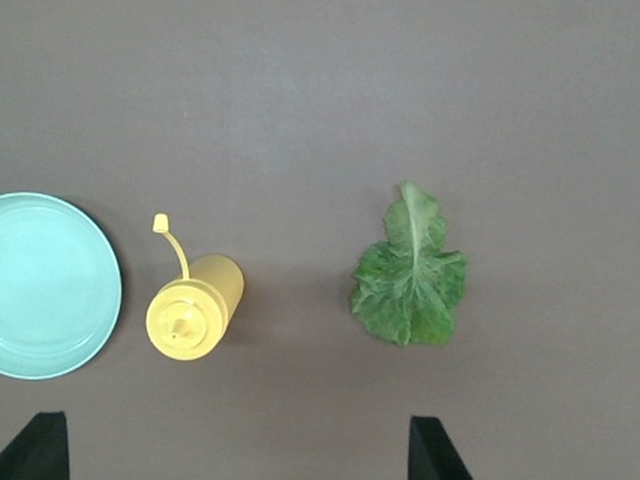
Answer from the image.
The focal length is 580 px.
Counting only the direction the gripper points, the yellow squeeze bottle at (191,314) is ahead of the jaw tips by 28.1 cm.
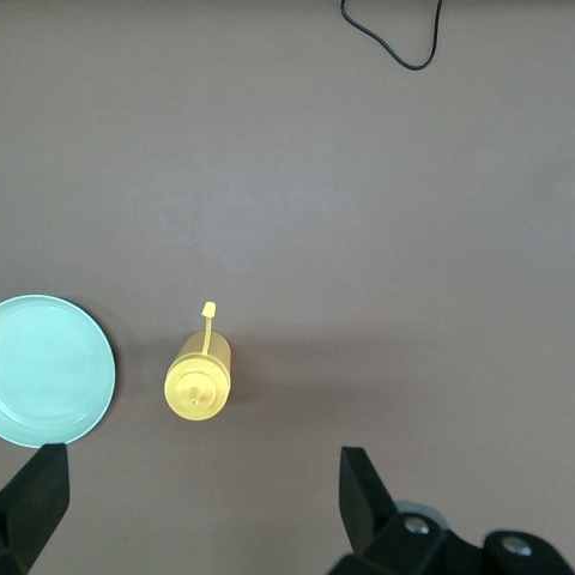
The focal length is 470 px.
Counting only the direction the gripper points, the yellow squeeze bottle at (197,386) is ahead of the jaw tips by 26.5 cm.
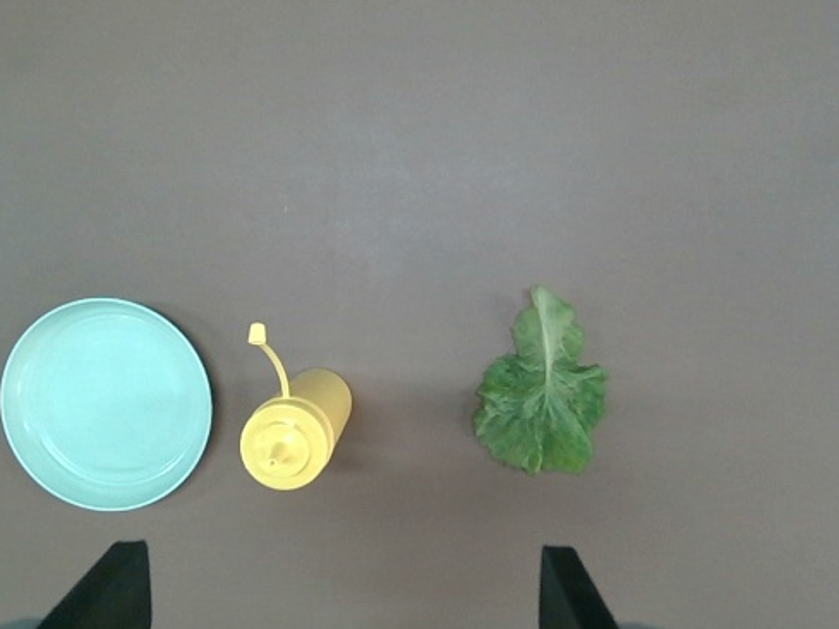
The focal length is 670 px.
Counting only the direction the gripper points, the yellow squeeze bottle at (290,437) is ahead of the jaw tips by 28.1 cm.
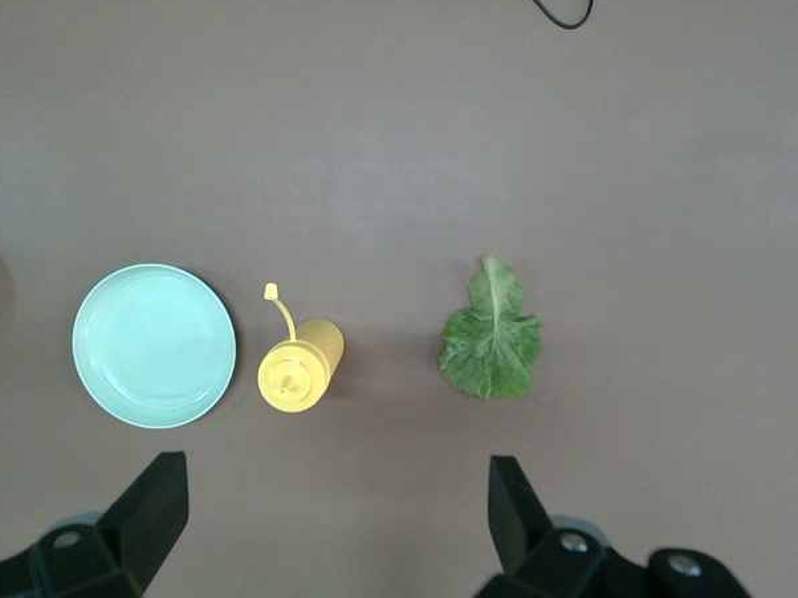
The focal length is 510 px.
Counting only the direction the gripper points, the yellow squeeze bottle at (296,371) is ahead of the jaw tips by 28.1 cm.
